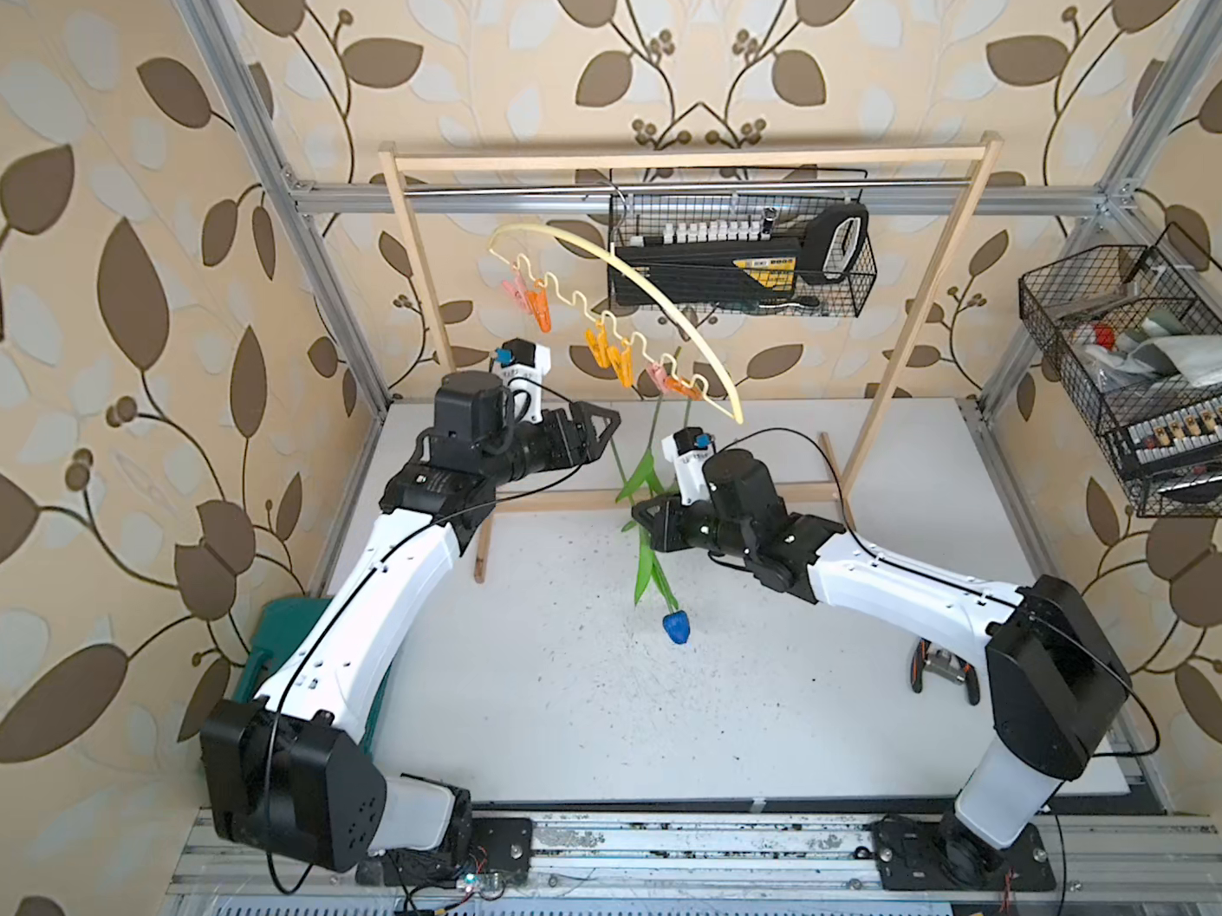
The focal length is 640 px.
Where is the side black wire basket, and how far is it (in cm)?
(1197, 405), 69.9 cm
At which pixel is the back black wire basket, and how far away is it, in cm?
(736, 242), 85.3 cm
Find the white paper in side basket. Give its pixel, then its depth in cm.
(1201, 360), 65.2 cm
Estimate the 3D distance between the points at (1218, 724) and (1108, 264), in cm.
63.3
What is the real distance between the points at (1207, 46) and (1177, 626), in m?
0.716
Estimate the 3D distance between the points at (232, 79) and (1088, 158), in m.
1.150
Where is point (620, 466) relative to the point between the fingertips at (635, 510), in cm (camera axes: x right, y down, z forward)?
-2.1, -5.8, 1.5
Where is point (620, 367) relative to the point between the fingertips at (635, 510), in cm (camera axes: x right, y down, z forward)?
-1.9, -18.8, -1.6
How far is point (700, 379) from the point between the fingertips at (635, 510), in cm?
20.1
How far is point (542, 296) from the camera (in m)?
0.850
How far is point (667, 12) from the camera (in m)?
0.772
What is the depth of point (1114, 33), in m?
0.784
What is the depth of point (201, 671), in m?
0.789
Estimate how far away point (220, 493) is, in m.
0.823
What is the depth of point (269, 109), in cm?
86.2
